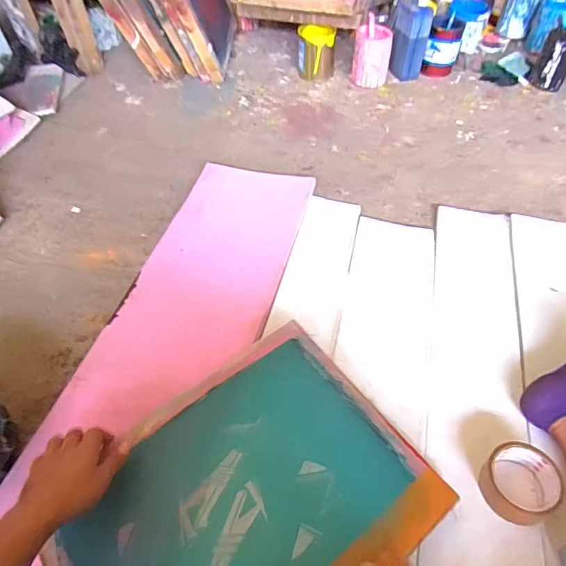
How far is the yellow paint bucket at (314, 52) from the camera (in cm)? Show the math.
Edges: (317, 25), (317, 80)
Actual size ≈ 16.5 cm
Size in the image = 80 - 25 = 55 px
Focal length ≈ 430 px
Distance from the camera = focal length * actual size / size in the image = 430 * 16.5 / 55 = 129.0 cm
